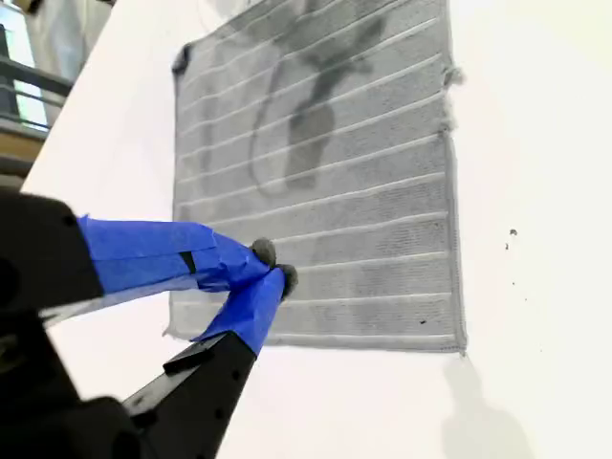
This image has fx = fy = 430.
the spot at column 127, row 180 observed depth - 0.536 m
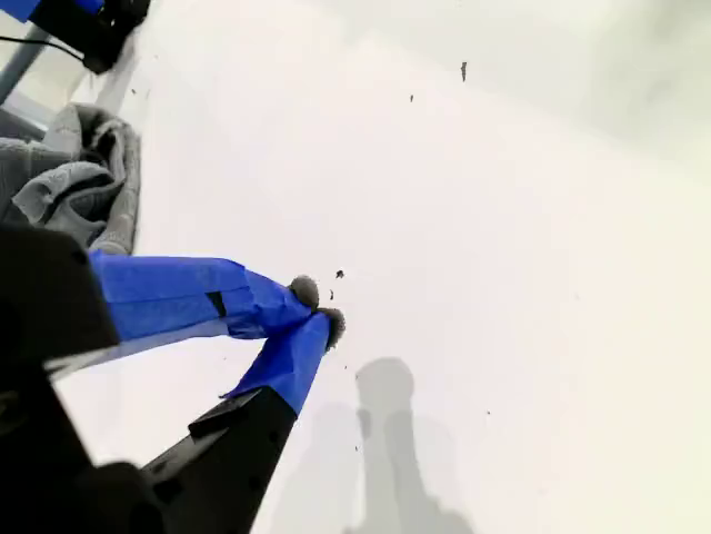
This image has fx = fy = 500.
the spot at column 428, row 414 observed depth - 0.147 m
